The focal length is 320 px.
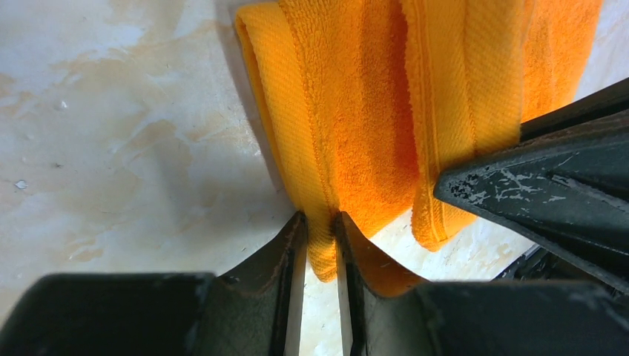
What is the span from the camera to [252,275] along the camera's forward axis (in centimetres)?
7.7

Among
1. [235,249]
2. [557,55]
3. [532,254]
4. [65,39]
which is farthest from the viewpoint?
[532,254]

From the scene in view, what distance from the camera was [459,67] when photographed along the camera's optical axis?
3.90 inches

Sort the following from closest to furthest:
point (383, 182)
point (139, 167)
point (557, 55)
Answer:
point (139, 167) < point (383, 182) < point (557, 55)

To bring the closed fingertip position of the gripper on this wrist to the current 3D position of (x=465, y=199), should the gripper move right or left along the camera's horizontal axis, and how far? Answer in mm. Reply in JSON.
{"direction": "right", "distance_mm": 51}

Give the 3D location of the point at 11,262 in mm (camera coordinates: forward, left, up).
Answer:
(93, 90, -25)

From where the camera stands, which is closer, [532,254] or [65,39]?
[65,39]

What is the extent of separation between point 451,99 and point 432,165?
0.080 ft

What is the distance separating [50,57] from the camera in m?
0.08

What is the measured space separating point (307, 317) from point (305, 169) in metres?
0.10

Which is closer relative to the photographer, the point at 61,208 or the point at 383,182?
the point at 61,208

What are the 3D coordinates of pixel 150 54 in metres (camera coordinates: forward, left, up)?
(0.094, 0.050, 0.037)

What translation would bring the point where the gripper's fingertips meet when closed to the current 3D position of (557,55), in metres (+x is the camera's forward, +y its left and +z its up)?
(0.076, -0.169, 0.107)

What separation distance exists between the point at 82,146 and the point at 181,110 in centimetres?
3.0

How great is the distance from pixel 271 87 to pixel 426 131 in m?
0.06

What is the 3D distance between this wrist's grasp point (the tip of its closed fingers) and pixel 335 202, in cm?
1.3

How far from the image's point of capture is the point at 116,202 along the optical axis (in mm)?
104

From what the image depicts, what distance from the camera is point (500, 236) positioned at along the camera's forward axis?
1.058 feet

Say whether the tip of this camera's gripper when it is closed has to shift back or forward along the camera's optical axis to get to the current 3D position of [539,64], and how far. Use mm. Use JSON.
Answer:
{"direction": "forward", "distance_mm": 63}

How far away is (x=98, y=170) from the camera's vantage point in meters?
0.10

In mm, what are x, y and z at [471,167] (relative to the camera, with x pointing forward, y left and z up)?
(105, -50, 4)

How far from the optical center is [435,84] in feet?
0.34

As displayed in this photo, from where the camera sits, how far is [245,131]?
12.1cm

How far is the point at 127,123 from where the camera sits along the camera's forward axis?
0.10 m

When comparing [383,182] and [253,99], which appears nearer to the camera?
[253,99]

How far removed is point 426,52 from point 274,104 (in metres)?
0.05
